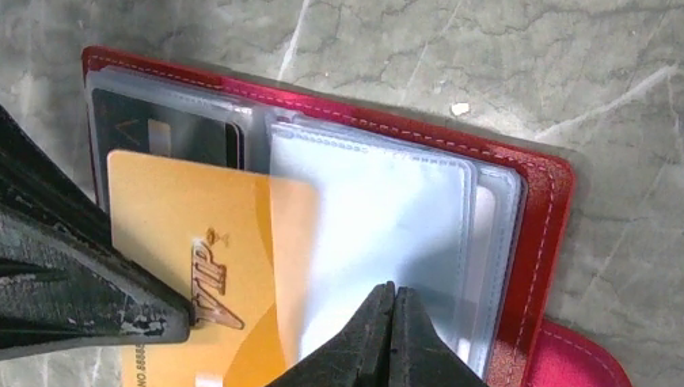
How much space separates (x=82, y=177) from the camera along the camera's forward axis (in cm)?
23.1

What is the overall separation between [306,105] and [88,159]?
10.4cm

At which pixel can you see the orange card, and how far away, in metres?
[192,242], 0.167 metres

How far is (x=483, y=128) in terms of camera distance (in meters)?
0.135

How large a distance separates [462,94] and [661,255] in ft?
0.189

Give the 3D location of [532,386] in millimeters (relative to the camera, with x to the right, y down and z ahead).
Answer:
(48, 49, 141)

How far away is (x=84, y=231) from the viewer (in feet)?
0.544

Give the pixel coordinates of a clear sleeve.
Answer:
(388,215)

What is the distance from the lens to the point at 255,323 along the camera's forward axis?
0.175 m

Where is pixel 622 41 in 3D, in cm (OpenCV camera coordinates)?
(5.6, -3.1, 11.3)

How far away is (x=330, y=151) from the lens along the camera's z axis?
0.152 m

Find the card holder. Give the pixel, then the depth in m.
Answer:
(538, 194), 0.130 m

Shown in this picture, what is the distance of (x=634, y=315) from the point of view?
0.126m

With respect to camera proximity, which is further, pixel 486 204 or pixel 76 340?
pixel 76 340

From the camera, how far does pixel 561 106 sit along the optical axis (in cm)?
12.4

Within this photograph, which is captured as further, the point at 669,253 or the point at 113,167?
the point at 113,167

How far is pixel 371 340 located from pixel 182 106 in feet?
0.317

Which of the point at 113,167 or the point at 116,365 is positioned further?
the point at 116,365

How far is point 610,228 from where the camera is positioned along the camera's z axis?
124 millimetres

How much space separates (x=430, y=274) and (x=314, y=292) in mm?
37
